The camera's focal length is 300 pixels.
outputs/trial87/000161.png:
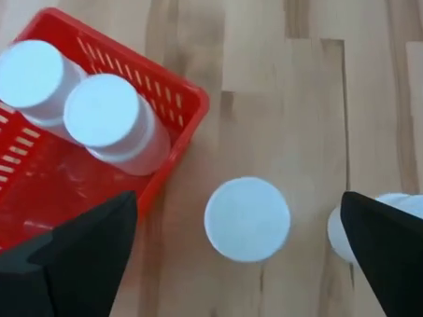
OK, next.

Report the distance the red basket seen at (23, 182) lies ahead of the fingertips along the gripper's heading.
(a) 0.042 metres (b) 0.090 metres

b

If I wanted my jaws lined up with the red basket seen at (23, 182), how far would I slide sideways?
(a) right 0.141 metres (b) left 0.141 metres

b

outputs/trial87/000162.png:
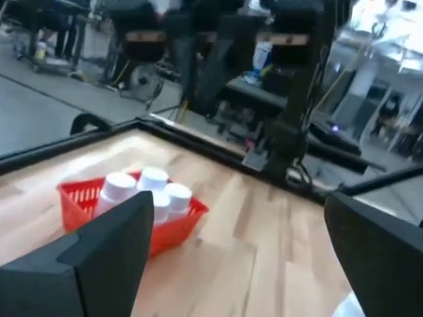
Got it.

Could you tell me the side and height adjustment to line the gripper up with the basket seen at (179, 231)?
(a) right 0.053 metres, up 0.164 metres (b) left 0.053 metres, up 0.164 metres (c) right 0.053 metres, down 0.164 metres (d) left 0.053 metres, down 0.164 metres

d

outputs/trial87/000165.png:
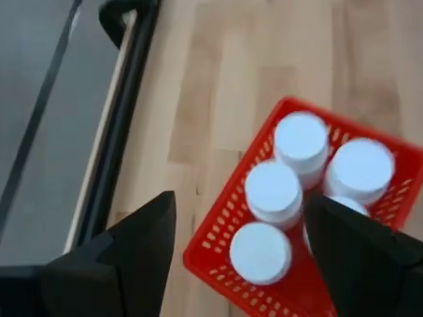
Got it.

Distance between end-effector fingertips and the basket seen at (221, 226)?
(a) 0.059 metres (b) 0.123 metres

b

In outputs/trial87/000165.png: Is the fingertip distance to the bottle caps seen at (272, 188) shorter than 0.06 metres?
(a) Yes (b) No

b

